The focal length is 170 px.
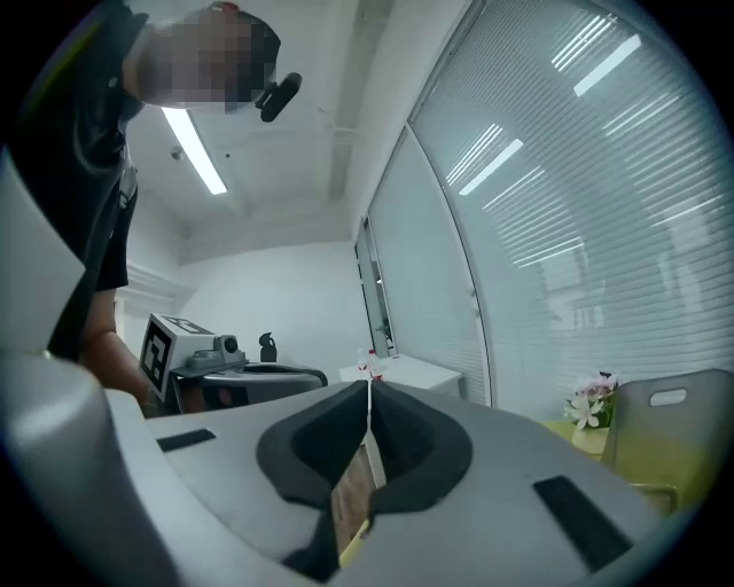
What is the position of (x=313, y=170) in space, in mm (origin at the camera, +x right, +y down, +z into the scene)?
(-848, -1896, 2275)

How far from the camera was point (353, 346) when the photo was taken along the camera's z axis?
2553mm

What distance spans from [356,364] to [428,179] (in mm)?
2439

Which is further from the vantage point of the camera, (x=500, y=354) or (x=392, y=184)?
(x=392, y=184)

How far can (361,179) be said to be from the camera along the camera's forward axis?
1.91 meters

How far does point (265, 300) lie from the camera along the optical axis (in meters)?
2.37

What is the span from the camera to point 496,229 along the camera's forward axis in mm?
589

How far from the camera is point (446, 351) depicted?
97.6 cm

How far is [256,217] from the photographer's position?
2.52 meters

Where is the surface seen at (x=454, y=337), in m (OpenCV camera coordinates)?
(0.480, 0.247, 0.898)

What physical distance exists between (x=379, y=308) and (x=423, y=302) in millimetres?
752

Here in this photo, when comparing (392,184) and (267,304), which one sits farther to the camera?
(267,304)

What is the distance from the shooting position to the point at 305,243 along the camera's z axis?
8.690 feet

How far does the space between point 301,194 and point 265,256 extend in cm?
123.9

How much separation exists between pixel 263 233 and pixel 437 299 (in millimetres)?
2811

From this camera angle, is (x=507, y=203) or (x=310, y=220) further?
(x=310, y=220)

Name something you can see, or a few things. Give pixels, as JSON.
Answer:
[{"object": "chair", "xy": [671, 424]}]

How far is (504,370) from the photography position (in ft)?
2.02
